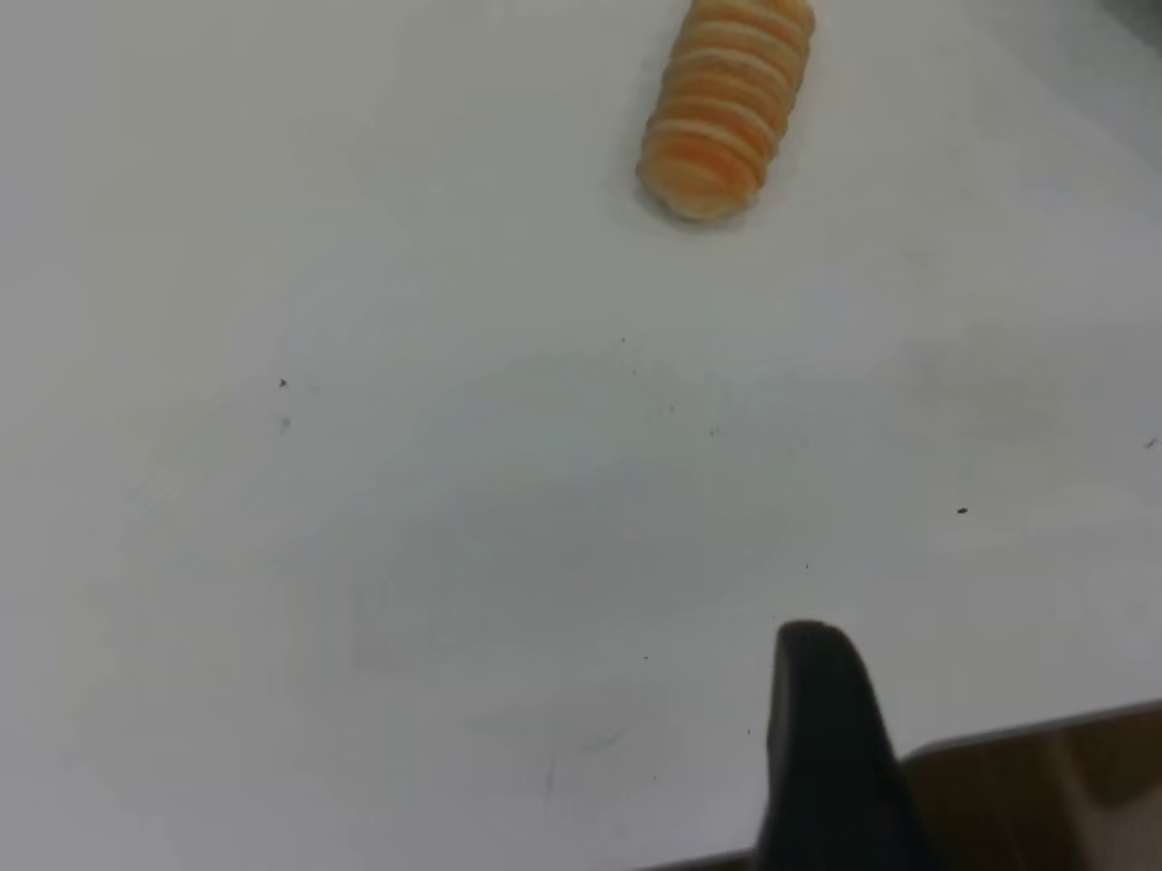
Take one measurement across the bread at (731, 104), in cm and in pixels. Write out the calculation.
Real span: about 6.1 cm
Endpoints: (663, 82), (787, 123)
Span in pixels = sqrt((787 - 663)^2 + (123 - 82)^2) = 131 px
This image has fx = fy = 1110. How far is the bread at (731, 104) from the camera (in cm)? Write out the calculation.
Depth = focal length * real span / span in pixels = 1110 * 6.1 / 131 = 51.7 cm
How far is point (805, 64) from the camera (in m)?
0.55
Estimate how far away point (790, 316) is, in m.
0.51
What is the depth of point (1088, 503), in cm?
46.2
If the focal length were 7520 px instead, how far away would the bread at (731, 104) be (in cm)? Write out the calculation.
Depth = focal length * real span / span in pixels = 7520 * 6.1 / 131 = 350.2 cm
